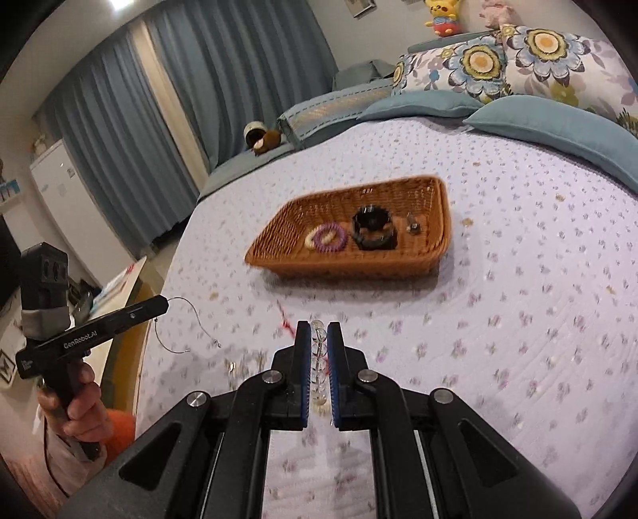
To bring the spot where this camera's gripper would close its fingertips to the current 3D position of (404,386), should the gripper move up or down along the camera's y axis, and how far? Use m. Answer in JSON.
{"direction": "down", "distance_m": 0.070}

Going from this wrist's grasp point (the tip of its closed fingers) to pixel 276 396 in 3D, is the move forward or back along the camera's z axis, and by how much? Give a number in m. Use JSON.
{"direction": "back", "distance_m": 0.057}

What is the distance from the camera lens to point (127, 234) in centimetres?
196.8

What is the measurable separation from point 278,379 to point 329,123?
1289 millimetres

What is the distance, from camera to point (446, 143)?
1.873ft

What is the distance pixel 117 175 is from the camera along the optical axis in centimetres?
167.7

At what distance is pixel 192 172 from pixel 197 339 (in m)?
2.18

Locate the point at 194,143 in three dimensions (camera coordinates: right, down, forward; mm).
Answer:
(-1133, -1122, 1847)

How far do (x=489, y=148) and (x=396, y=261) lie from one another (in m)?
0.52

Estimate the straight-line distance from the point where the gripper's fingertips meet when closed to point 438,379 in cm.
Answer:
13.0

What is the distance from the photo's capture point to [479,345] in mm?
183

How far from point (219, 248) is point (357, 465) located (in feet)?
1.74

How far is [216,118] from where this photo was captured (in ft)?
6.09

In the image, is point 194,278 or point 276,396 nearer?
point 276,396

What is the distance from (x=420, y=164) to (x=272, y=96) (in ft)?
6.83

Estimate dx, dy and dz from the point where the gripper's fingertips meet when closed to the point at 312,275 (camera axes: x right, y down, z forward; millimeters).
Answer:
(-10, -23, 220)

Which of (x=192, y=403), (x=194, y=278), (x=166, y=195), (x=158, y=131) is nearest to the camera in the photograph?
(x=192, y=403)

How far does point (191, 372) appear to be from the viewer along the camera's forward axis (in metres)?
0.28

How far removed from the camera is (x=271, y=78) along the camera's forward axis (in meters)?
1.84

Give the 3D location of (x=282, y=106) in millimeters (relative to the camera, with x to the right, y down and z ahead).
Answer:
(-352, -1560, 2021)

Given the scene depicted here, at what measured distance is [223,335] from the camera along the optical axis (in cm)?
32.3

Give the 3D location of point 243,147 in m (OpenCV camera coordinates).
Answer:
(-0.730, -1.152, 2.127)

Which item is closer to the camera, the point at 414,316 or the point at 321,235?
the point at 414,316

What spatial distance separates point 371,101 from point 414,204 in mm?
1108

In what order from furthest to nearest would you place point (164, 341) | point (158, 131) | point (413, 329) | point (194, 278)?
point (158, 131) → point (194, 278) → point (164, 341) → point (413, 329)

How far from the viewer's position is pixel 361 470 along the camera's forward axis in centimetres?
14.0

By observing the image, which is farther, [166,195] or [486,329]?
[166,195]
